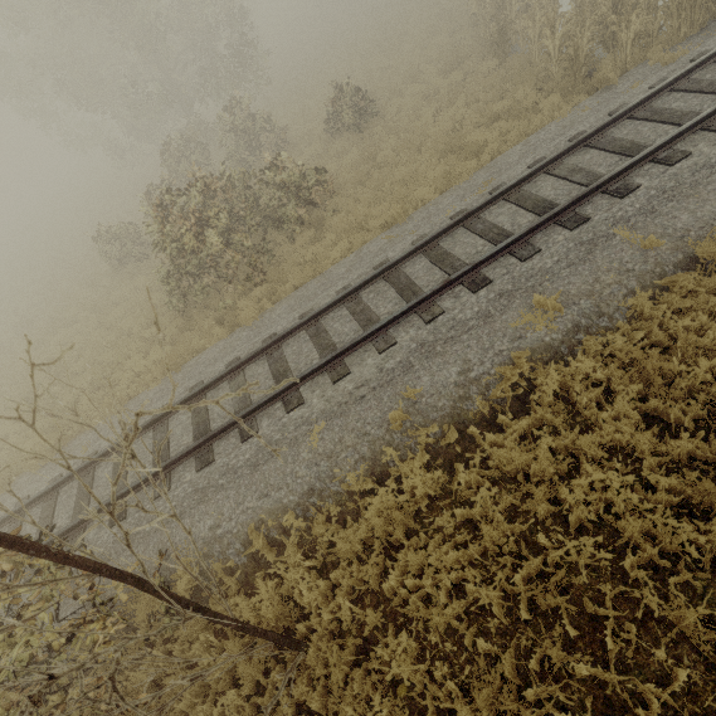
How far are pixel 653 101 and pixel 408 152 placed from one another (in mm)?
6314

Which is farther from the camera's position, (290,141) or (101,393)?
(290,141)

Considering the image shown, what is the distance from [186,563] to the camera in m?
6.61

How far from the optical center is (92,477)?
8.74 metres

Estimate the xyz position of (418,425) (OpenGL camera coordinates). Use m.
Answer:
(0.96, -1.11, -6.58)

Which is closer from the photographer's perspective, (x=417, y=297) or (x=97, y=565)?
(x=97, y=565)

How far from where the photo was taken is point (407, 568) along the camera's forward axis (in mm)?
5240

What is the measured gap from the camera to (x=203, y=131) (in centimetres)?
2524

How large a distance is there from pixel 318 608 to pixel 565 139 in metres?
10.8

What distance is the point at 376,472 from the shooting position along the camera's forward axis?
21.4 ft

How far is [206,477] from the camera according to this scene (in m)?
7.41

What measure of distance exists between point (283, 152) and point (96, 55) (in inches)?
853

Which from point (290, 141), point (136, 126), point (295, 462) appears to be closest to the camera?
point (295, 462)

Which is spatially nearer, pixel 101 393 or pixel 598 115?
pixel 598 115

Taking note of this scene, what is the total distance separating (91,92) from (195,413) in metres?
24.2

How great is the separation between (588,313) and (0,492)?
14383mm

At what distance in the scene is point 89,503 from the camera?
8273 mm

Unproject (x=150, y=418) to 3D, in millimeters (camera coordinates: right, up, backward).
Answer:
(-4949, -1439, -9335)

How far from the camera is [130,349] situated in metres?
12.7

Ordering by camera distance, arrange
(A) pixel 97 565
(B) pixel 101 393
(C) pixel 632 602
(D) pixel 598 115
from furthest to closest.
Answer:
(B) pixel 101 393 → (D) pixel 598 115 → (C) pixel 632 602 → (A) pixel 97 565

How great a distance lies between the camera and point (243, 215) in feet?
37.9

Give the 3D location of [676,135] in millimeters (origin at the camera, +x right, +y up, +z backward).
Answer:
(5812, 4077, -7698)

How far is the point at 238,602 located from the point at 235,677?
1.00 metres
